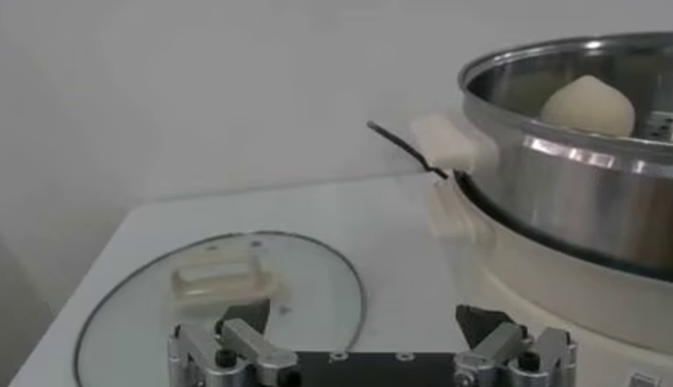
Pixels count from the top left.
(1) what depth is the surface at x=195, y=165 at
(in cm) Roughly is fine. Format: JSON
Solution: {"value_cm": 65}
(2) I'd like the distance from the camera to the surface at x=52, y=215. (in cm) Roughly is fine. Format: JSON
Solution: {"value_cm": 67}
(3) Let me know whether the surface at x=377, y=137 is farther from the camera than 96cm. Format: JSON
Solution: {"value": false}
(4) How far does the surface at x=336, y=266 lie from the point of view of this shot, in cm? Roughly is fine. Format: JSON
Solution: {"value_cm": 49}
